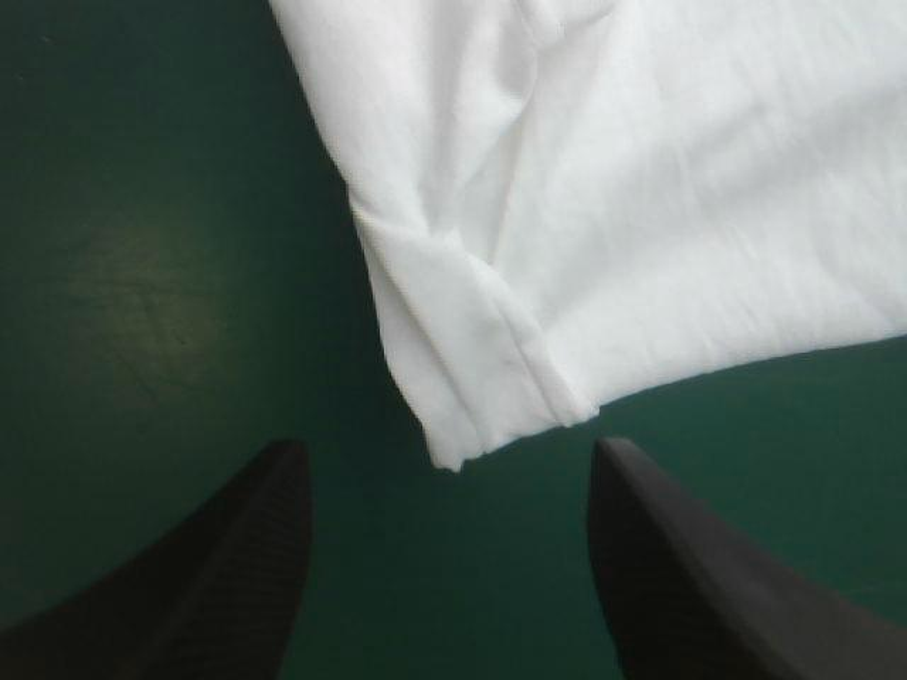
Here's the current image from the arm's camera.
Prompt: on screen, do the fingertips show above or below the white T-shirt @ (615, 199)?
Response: Below

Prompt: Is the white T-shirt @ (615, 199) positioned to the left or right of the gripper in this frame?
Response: right

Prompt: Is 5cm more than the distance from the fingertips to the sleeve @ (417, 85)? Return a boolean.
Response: False

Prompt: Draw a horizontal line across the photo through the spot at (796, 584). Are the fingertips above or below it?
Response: Above

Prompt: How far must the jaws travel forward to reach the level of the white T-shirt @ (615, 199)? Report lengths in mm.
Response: 96

